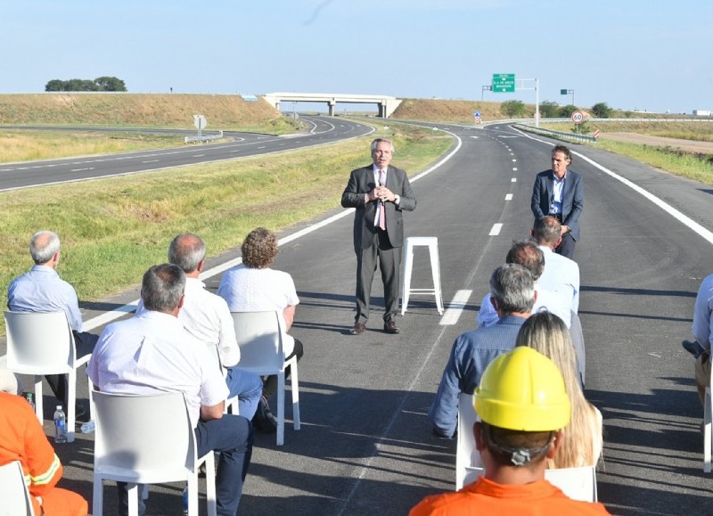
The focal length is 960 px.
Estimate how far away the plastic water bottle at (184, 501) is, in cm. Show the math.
Opposite edges: (185, 487), (184, 515)
Actual size: about 17.2 cm
Size in the image = sqrt((185 - 184)^2 + (515 - 487)^2) = 28 px
Depth = focal length * actual size / size in the image = 960 * 17.2 / 28 = 589.7 cm
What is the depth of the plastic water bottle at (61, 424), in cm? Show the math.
Opposite edges: (59, 405), (61, 443)
Actual size: about 28.8 cm
Size in the image = sqrt((61 - 59)^2 + (443 - 405)^2) = 38 px
Depth = focal length * actual size / size in the image = 960 * 28.8 / 38 = 727.6 cm
